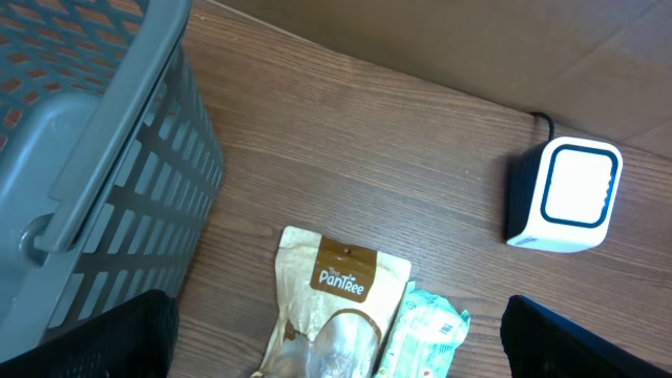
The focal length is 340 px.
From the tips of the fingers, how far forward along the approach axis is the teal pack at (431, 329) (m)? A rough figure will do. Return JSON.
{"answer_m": 0.20}
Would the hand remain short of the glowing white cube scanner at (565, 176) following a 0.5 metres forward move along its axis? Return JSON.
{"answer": false}
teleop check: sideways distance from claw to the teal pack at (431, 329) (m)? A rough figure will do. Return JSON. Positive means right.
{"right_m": 0.10}
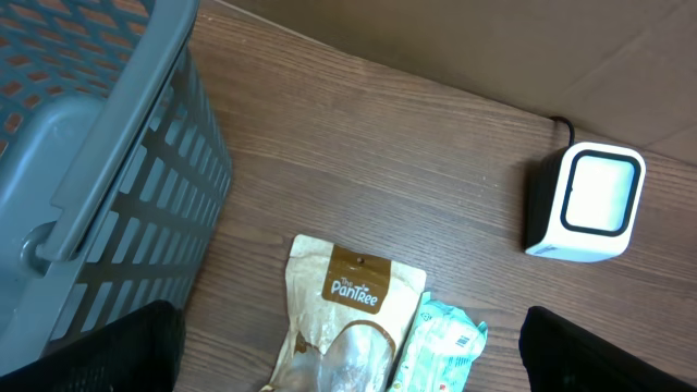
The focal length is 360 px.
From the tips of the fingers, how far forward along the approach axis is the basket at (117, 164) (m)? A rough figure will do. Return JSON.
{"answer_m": 0.06}
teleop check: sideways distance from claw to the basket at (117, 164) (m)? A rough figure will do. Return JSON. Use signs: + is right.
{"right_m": -0.09}
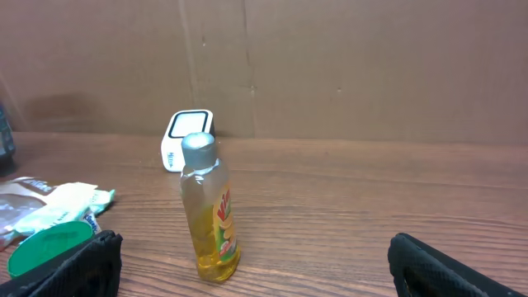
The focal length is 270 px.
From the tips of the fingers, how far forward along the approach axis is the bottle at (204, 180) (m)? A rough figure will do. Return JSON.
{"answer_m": 0.14}
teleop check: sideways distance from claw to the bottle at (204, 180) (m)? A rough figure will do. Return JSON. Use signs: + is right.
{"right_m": -0.05}
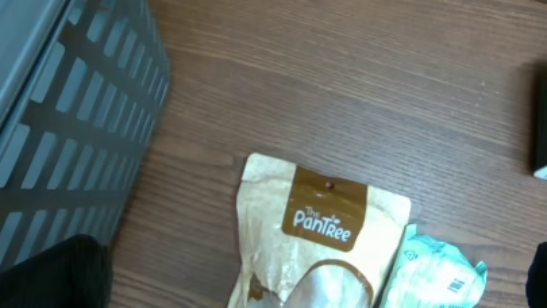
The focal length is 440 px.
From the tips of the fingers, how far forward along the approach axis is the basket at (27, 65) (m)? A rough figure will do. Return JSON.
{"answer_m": 0.06}
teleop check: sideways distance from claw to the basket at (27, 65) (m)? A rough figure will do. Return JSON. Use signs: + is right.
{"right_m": -0.09}
